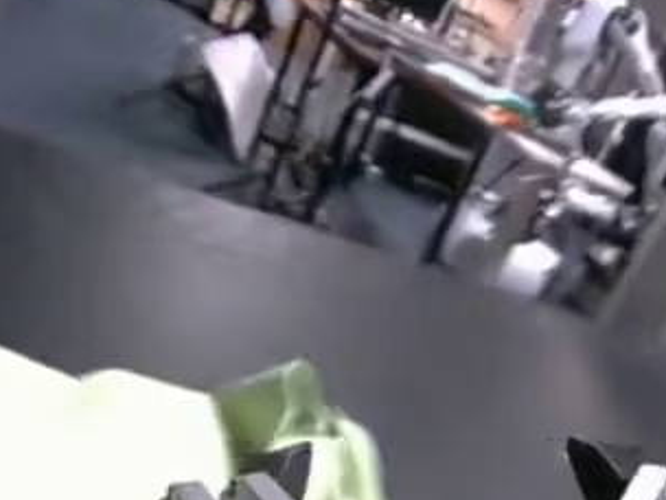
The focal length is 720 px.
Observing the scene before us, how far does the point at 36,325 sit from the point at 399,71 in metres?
1.92

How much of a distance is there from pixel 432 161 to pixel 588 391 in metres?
3.73

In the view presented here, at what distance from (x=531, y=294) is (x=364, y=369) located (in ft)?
8.71

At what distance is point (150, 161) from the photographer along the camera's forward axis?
286.9 cm

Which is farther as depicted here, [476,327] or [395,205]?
[395,205]

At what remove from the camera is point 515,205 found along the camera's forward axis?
1.83 meters

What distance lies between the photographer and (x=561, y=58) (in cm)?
281.3

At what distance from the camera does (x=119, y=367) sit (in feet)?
1.23

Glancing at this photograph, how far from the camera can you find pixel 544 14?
24.439 feet

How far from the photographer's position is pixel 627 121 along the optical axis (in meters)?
2.71

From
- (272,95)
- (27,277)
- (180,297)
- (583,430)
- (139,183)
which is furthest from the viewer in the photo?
(272,95)

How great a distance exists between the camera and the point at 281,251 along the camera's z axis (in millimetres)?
576

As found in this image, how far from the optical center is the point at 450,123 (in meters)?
4.16

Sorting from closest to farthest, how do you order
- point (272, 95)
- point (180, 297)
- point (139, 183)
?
point (180, 297)
point (139, 183)
point (272, 95)

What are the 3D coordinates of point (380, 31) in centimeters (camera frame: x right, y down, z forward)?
(19.7, -86.7, 292.1)

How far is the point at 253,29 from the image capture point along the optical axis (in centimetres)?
393.9

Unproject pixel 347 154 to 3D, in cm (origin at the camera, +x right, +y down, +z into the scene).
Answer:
(8.8, -50.8, 392.6)

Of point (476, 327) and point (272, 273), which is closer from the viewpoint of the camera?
point (272, 273)

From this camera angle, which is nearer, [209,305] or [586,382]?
[209,305]

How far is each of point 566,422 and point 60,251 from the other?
1.188 feet

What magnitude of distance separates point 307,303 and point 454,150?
375.7 cm

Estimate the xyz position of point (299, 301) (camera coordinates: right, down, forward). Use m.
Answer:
(-0.022, 0.037, 0.513)

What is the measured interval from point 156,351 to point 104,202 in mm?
168
